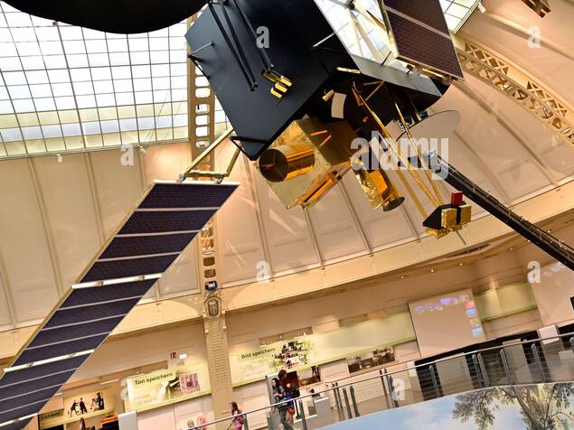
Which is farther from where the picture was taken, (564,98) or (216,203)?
(564,98)

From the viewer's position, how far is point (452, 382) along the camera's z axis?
1661 centimetres

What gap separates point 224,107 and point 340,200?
19186 millimetres

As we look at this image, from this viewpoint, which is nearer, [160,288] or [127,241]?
[127,241]

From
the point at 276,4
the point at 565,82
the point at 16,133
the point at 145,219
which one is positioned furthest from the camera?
the point at 16,133

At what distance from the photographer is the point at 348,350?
112ft

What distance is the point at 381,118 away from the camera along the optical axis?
40.9 ft

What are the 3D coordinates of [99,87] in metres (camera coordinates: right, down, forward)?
(-7.90, -5.66, 27.10)

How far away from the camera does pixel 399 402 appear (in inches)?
675

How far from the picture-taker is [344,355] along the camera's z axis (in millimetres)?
34043

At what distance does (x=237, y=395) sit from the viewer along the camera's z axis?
110 ft

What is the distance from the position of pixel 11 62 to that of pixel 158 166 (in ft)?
26.3

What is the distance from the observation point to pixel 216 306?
31336 millimetres

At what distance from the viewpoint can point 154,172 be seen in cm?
3084

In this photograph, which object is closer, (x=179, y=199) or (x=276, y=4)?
(x=276, y=4)

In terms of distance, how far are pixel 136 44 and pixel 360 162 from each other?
15.0 metres

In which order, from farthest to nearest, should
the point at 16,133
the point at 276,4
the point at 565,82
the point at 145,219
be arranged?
the point at 16,133 → the point at 565,82 → the point at 145,219 → the point at 276,4

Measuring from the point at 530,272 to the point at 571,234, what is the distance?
405cm

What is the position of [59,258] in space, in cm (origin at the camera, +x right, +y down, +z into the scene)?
(-1065, 207, 3064)

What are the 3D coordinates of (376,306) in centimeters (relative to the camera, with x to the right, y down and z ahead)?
(565, 563, 3501)

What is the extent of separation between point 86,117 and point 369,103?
65.7ft

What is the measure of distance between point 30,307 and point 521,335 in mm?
25962

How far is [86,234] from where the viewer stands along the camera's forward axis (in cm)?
3072
